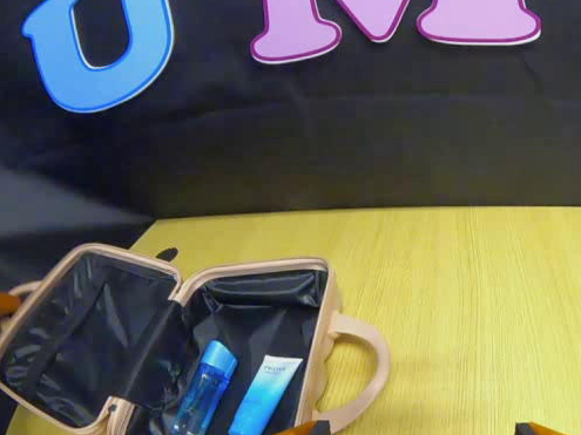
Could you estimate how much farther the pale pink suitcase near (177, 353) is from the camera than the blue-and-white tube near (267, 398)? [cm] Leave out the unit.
9
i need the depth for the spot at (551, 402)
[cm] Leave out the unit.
26
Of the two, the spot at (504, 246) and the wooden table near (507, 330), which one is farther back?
spot at (504, 246)
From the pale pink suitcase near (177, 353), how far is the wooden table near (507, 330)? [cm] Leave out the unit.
42
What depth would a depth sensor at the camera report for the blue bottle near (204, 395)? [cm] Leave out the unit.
39
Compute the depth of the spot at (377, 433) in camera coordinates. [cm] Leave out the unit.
31
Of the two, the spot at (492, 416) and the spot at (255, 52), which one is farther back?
spot at (255, 52)
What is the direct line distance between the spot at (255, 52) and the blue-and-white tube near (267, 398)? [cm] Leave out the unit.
47
